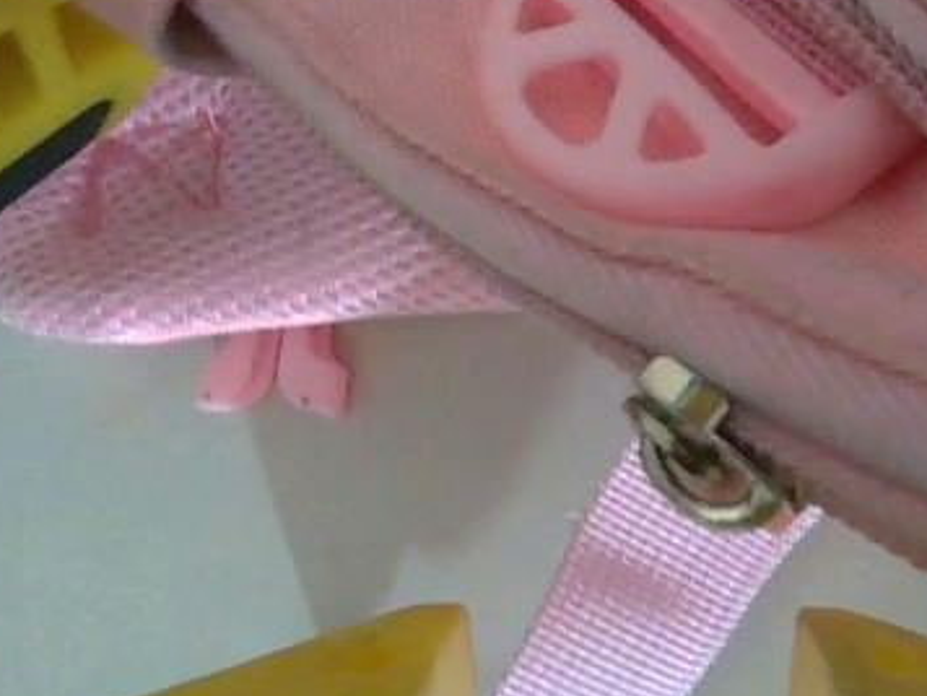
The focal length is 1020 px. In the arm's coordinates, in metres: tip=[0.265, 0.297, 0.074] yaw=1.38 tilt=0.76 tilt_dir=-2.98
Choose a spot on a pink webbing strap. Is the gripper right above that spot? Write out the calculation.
Pink webbing strap: at (606, 653)
Where the gripper would land: (718, 632)
Offset right in the image ≈ -0.013 m
Offset up in the image ≈ -0.002 m
Image right, in the arm's axes = (cos(yaw), sin(yaw)) = (cos(1.38), sin(1.38)) = (0.190, 0.982)
Image up, in the arm's axes = (-sin(yaw), cos(yaw)) = (-0.982, 0.190)
Move = offset right * image right + offset up * image up = -0.013 * (0.190, 0.982) + (-0.002) * (-0.982, 0.190) = (-0.001, -0.013) m
Target = tip + move = (0.265, 0.297) + (-0.001, -0.013) = (0.264, 0.284) m
Length of the move = sqrt((-0.001)^2 + (-0.013)^2) = 0.013 m
Lined up (within 0.02 m)? 0.013 < 0.02, so yes
